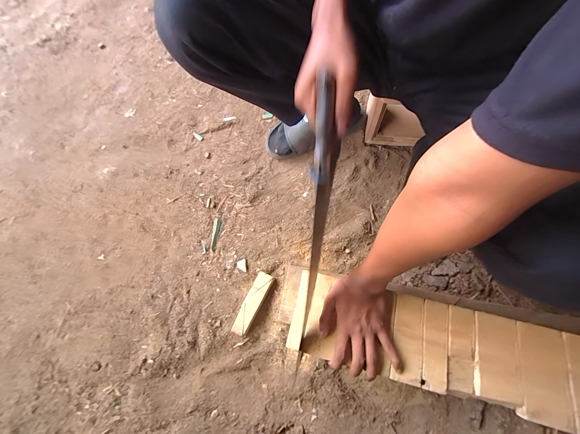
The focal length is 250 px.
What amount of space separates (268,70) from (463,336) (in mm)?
488

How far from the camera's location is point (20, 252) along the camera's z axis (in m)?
0.584

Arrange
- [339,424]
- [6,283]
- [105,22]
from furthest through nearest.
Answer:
[105,22], [6,283], [339,424]

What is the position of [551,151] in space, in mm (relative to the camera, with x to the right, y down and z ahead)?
(123, -31, 117)

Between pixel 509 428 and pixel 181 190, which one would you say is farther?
pixel 181 190

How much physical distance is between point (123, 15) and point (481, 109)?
1.243 m

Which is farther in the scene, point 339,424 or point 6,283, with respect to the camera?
point 6,283

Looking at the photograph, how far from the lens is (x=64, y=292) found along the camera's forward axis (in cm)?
55.0

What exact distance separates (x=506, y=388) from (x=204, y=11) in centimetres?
62.5

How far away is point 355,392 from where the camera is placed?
0.458 m

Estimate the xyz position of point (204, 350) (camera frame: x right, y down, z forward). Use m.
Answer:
(-0.171, 0.269, 0.497)

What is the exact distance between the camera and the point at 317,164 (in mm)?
296

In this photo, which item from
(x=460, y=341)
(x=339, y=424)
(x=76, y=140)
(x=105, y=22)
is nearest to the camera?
(x=460, y=341)

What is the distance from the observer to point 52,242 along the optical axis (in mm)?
589

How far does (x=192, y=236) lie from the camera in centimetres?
58.5

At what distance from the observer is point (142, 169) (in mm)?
676

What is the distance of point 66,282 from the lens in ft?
1.835

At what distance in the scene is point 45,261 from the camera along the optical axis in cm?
57.6

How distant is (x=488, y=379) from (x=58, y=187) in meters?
0.993

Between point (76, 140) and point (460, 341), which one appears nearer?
point (460, 341)

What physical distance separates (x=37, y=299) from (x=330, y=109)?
0.724 meters

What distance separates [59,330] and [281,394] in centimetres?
48.2

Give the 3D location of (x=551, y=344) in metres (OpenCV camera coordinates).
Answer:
(0.389, 0.190, 0.369)
